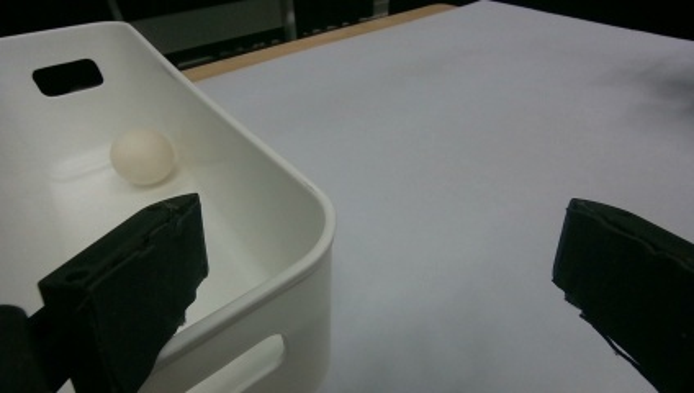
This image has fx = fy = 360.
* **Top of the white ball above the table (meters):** 0.030
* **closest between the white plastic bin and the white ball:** white plastic bin
